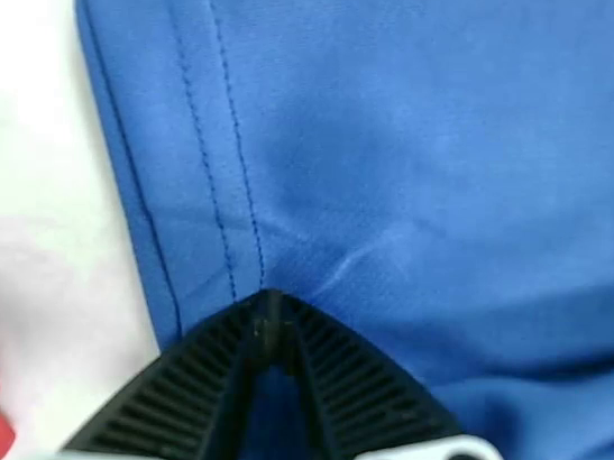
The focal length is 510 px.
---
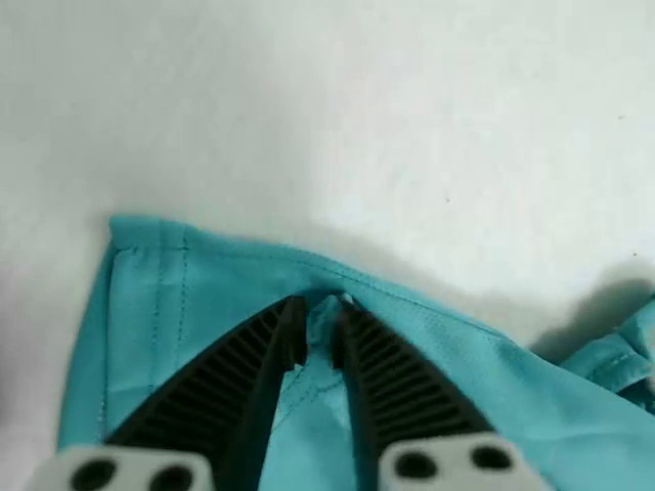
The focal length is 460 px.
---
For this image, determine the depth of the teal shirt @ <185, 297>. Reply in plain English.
Roughly 5.7 inches from the viewpoint.
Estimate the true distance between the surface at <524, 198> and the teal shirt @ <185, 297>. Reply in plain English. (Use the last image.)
Close to 4.6 inches.
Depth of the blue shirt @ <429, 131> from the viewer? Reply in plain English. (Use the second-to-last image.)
About 4.3 inches from the camera.
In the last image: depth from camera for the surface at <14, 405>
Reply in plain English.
It's roughly 5.6 inches from the lens.
